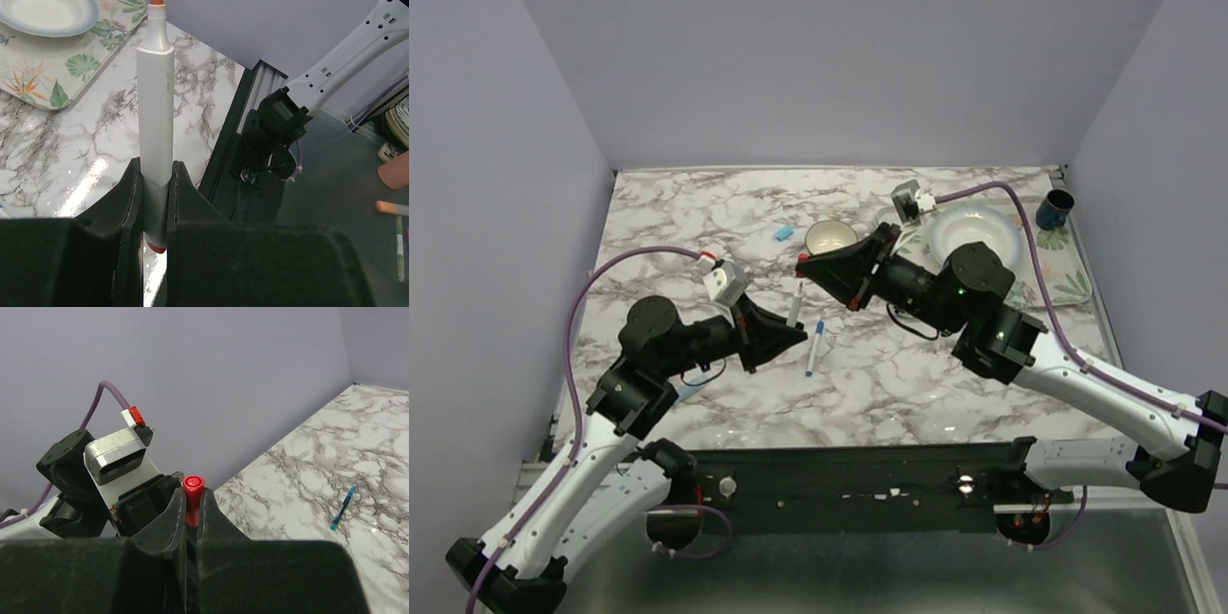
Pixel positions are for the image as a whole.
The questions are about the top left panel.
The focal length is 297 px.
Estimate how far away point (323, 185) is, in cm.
62.0
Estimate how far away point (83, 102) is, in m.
0.526
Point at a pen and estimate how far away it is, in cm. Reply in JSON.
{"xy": [154, 95], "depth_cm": 9.8}
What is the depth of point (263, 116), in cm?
52.6
